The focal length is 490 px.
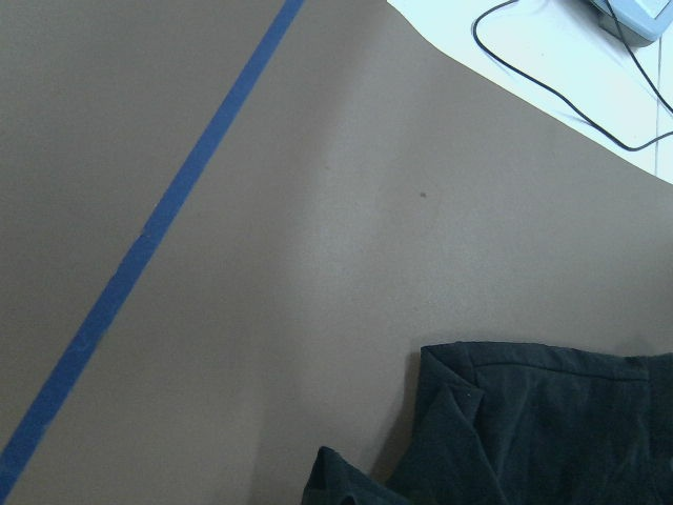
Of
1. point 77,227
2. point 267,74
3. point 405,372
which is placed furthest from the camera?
point 267,74

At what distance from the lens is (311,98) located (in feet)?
0.949

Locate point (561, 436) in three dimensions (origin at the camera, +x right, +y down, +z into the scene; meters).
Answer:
(0.121, 0.097, 0.263)

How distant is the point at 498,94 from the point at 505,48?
23.1cm

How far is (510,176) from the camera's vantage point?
32.0cm

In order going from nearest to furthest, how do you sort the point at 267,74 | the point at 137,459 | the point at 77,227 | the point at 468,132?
the point at 137,459
the point at 77,227
the point at 267,74
the point at 468,132

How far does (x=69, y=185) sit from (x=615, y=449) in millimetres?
314

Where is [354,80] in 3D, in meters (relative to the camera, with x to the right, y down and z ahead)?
(0.011, -0.109, 0.305)

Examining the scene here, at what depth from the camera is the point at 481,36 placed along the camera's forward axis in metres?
0.528

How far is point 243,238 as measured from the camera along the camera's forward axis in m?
0.244

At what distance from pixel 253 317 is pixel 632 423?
0.224 meters

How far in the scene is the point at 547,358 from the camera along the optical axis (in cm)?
27.7

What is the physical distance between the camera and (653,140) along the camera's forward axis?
0.564m

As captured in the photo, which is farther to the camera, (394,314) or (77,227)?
(394,314)

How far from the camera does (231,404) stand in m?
0.215

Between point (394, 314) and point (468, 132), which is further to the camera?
point (468, 132)

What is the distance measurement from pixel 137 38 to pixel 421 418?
0.818ft

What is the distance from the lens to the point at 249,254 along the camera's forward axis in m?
0.243

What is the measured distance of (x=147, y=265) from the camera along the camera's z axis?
8.83 inches

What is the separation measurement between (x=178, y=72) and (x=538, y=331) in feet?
0.821

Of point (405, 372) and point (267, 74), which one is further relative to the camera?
point (267, 74)

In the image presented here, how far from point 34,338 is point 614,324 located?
315 millimetres

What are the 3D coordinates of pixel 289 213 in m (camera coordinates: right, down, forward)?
(-0.025, -0.022, 0.258)
